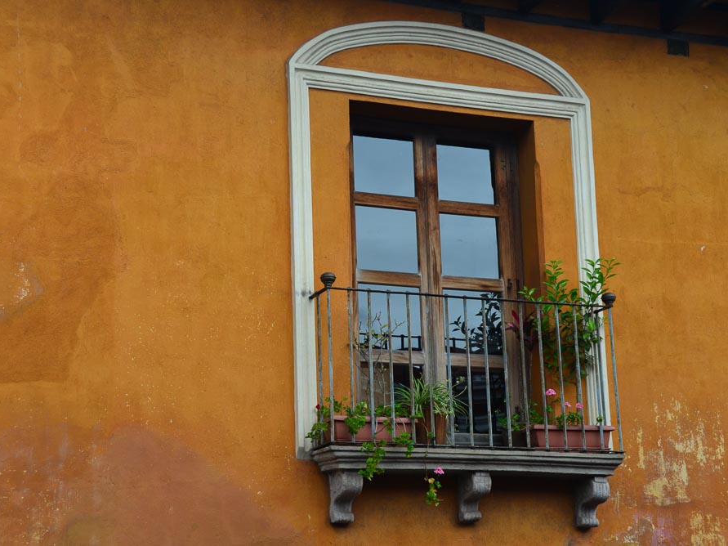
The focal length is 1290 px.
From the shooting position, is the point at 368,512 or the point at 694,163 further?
the point at 694,163

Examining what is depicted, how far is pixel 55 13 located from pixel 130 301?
1.69 meters

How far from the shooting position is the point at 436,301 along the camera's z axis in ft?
25.3

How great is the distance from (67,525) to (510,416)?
2.51 m

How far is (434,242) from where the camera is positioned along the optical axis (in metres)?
7.76

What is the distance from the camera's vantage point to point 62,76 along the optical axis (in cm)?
713

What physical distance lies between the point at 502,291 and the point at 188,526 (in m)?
2.43

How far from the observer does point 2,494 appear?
6420 mm

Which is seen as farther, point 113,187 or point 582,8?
point 582,8

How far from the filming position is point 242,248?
7196 millimetres

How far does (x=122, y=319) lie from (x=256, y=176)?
3.77 ft

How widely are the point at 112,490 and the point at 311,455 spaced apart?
1.07 meters

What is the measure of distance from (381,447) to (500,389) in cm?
120

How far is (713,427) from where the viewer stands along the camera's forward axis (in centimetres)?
777

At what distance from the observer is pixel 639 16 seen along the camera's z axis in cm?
850

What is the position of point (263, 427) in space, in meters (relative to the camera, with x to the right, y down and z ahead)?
(-0.54, 0.83, 6.95)

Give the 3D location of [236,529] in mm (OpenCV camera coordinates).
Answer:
(-665, 1337, 6731)

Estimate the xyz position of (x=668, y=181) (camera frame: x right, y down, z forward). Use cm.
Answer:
(194, -58, 817)

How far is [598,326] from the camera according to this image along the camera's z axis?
753 centimetres

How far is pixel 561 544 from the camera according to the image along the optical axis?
24.0 ft
